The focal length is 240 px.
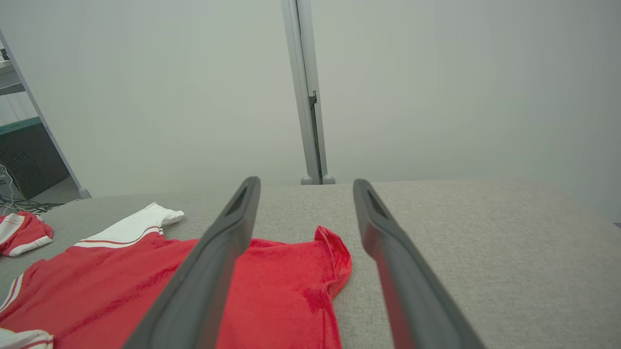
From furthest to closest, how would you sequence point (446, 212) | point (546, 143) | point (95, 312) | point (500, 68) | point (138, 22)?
1. point (138, 22)
2. point (546, 143)
3. point (500, 68)
4. point (446, 212)
5. point (95, 312)

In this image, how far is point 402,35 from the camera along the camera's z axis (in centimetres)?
54.8

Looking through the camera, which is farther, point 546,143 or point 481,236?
point 546,143

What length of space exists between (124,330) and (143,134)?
0.75 meters

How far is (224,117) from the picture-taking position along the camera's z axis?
718 millimetres

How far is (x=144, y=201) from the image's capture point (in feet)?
1.63

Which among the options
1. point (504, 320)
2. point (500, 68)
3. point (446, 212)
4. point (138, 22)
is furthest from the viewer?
point (138, 22)

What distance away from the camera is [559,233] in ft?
0.86

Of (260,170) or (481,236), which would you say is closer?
(481,236)

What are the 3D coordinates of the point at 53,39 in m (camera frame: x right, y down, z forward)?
(-0.814, -0.420, 0.705)

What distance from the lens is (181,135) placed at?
774mm

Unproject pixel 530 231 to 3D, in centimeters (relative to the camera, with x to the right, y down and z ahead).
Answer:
(26.4, 7.2, 27.2)

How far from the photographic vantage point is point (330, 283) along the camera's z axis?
0.21 meters

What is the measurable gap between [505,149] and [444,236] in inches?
20.08

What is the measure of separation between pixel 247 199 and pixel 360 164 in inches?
25.41

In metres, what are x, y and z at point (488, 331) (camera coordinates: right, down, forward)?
(0.145, 0.129, 0.182)

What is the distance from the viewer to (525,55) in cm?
51.8

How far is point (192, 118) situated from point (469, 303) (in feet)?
2.59

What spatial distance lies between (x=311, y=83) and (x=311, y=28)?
129 millimetres

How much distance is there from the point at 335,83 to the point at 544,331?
1.919ft

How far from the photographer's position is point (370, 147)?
68.0cm

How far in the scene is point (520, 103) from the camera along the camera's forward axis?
22.10 inches

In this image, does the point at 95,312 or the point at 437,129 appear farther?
the point at 437,129
